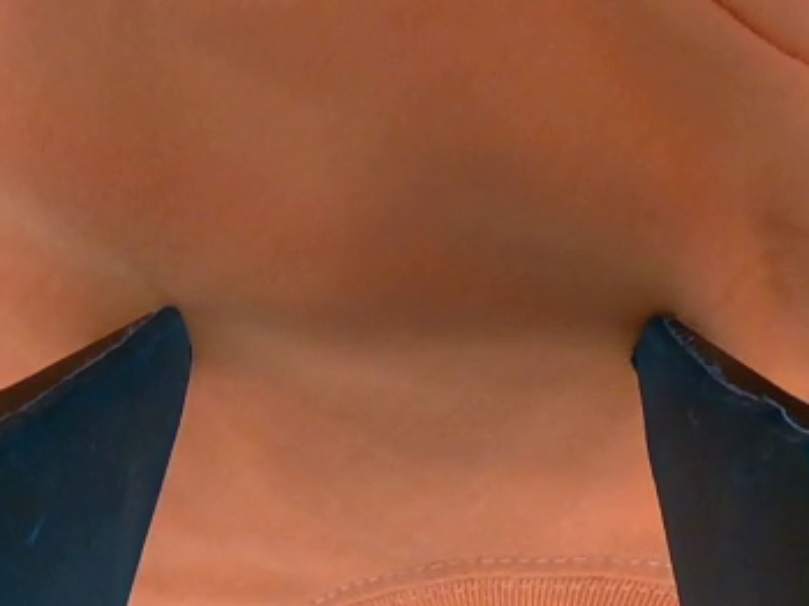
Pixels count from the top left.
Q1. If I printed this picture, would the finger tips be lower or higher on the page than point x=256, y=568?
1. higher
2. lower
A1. 1.

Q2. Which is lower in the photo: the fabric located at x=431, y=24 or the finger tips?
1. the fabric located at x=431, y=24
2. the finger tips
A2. 2.

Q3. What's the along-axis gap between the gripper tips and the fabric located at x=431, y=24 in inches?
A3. 0.6 inches

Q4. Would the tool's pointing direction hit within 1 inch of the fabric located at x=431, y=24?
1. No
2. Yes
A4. 1.

